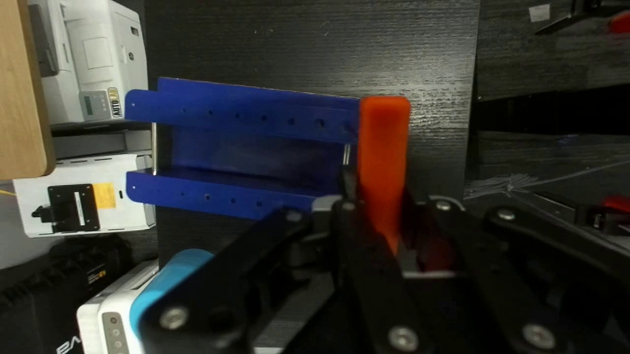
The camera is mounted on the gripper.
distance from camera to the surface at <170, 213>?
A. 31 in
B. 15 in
B. 15 in
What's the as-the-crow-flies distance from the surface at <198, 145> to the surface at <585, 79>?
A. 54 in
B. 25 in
A. 54 in
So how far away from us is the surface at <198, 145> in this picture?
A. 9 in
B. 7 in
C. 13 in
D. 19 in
C. 13 in
